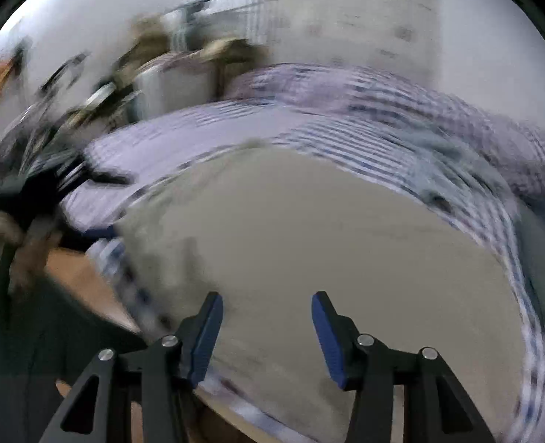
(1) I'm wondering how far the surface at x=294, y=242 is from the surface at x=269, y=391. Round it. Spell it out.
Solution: Sixteen centimetres
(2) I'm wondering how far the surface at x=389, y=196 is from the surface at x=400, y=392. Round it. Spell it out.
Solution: Twenty-nine centimetres
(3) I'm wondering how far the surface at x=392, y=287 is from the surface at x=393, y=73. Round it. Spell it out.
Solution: One hundred thirty-six centimetres
